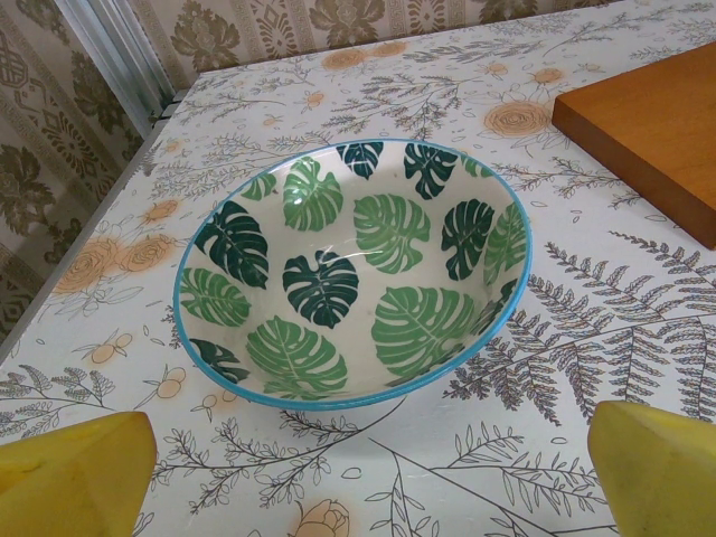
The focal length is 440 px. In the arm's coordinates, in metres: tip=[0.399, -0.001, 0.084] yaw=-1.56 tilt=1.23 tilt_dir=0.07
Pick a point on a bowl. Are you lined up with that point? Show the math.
Bowl: pixel (347, 269)
Spot straight below the gripper: (406, 516)
Gap right in the picture ≈ -0.018 m
Gap up in the picture ≈ 0.101 m
Picture right, in the arm's axes = (cos(yaw), sin(yaw)) = (cos(-1.56), sin(-1.56)) = (0.011, -1.000)
Picture up, in the arm's axes = (-sin(yaw), cos(yaw)) = (1.000, 0.011)
Move = gap right * picture right + gap up * picture up = -0.018 * (0.011, -1.000) + 0.101 * (1.000, 0.011) = (0.101, 0.019) m
Goal = tip + move = (0.399, -0.001) + (0.101, 0.019) = (0.500, 0.018) m
Length of the move = sqrt(0.101^2 + 0.019^2) = 0.103 m
Lined up (within 0.02 m)? 0.103 >= 0.02, so no
